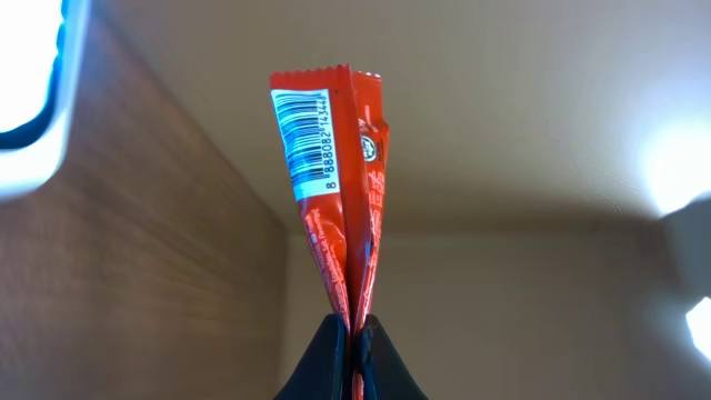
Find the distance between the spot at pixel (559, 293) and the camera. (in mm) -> In camera coordinates, the spot at pixel (559, 293) has a depth of 637 millimetres.
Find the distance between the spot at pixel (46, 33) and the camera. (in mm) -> In camera coordinates, the spot at pixel (46, 33) has a depth of 188 millimetres.
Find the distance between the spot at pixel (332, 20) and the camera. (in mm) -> In camera coordinates, the spot at pixel (332, 20) has a depth of 221 millimetres.
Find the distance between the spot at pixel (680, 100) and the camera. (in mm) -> In camera coordinates, the spot at pixel (680, 100) has a depth of 312 millimetres.
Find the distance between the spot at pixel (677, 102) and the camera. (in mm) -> In camera coordinates, the spot at pixel (677, 102) has a depth of 314 millimetres.
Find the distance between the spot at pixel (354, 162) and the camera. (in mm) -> In camera coordinates, the spot at pixel (354, 162) has a depth of 91 millimetres.
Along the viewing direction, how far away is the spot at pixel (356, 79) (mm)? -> The photo places the spot at pixel (356, 79) at a depth of 98 millimetres.
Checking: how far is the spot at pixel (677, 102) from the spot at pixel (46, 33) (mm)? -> Between the spot at pixel (677, 102) and the spot at pixel (46, 33), the distance is 464 millimetres.
